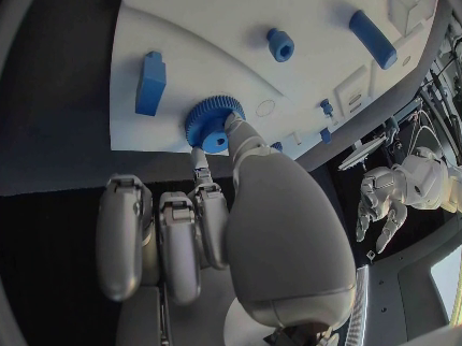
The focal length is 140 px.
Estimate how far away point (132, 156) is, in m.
0.139
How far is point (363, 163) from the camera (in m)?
1.720
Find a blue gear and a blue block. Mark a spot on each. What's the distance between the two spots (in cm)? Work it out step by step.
Blue gear: pixel (204, 121), depth ≈ 12.3 cm
Blue block: pixel (153, 81), depth ≈ 5.6 cm
Offset in the image plane ≈ 1.2 cm
Depth offset = 12.3 - 5.6 = 6.7 cm
Straight-line distance = √(offset in the image plane² + depth offset²) = √(1.2² + 6.7²) = 6.8 cm
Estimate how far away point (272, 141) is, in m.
0.228
